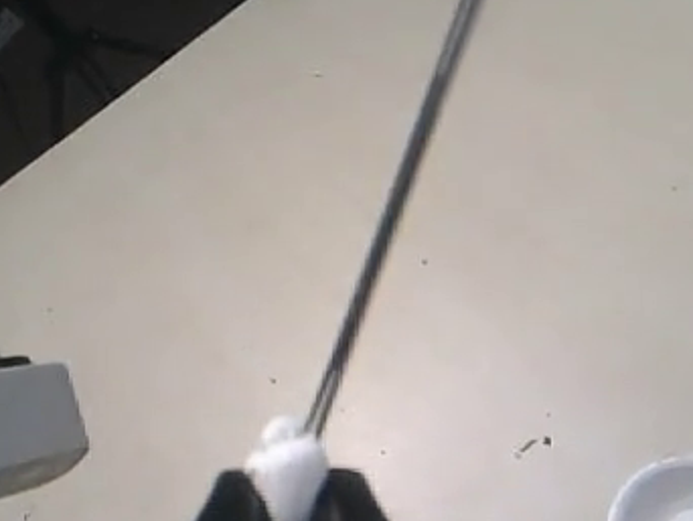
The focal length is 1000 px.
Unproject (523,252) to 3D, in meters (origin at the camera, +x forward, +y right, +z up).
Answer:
(0.550, 0.096, 0.004)

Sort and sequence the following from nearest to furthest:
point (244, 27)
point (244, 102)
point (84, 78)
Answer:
point (244, 102), point (244, 27), point (84, 78)

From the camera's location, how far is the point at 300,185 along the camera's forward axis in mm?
693

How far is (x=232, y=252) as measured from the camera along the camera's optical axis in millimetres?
674

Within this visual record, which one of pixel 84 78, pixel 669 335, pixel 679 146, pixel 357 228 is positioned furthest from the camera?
pixel 84 78

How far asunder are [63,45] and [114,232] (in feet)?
4.195

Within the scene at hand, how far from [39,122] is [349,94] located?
134.6 centimetres

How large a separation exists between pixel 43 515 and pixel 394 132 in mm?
335

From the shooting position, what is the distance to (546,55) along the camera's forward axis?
0.671 meters

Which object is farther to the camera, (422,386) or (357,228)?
(357,228)

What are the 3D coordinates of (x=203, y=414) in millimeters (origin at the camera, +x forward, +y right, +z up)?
(571, -82, -89)

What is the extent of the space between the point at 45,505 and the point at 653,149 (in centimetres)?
40.1

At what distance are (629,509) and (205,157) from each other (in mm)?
468

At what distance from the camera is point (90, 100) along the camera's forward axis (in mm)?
1817

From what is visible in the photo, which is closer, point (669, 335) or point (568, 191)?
point (669, 335)

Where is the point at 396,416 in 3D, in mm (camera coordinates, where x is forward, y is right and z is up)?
(507, 25, -79)

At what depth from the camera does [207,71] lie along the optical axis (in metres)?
0.884

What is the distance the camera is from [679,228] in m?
0.515

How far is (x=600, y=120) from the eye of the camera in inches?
23.66

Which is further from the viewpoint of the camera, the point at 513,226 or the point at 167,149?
the point at 167,149

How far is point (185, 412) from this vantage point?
1.901 feet

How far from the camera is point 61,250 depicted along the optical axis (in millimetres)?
777

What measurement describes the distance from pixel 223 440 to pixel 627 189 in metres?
0.259
